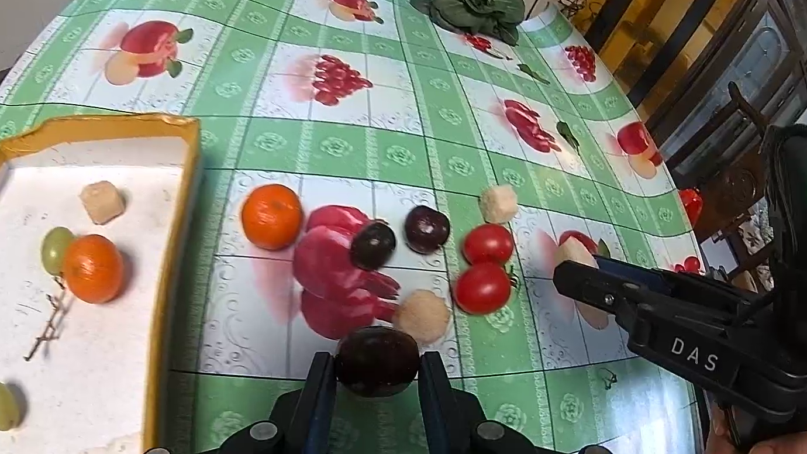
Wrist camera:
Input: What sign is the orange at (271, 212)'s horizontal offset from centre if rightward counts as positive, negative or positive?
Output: Negative.
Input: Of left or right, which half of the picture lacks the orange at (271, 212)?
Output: Right.
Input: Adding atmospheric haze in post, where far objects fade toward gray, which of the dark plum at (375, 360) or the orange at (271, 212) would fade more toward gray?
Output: The orange.
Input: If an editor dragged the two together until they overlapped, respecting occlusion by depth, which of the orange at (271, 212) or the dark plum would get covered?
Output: The orange.
